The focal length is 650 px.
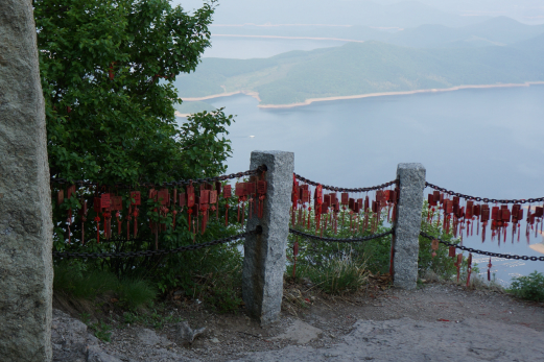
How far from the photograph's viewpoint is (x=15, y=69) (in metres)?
3.62

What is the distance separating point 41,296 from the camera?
382 centimetres

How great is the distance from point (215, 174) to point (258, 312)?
1.37 m

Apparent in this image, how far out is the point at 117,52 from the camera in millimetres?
5586

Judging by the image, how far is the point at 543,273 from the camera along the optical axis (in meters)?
7.53

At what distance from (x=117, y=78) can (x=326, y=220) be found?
3255 millimetres

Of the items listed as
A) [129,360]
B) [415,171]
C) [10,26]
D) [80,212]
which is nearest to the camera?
[10,26]

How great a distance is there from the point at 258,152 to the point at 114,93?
144 cm

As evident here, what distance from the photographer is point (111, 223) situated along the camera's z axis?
584cm

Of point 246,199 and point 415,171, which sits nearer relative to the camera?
point 246,199

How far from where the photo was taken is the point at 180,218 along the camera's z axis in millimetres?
5945

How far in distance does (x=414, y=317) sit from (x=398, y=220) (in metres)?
1.14

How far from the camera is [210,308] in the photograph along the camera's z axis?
20.1ft

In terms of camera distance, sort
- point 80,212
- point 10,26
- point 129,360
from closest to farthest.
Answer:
point 10,26
point 129,360
point 80,212

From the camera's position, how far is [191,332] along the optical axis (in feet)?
18.0

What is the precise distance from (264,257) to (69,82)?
7.66 feet

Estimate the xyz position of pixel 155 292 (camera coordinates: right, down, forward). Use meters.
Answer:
(-1.08, 1.02, 5.91)

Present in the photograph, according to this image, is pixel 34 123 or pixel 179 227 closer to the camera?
pixel 34 123

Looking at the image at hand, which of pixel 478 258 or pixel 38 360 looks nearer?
pixel 38 360

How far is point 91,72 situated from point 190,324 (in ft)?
8.04

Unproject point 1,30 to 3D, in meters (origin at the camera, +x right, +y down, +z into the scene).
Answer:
(-1.55, -0.86, 3.59)

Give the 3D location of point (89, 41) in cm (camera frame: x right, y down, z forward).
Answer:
(-155, -119, 538)

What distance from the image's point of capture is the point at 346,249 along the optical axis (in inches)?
316
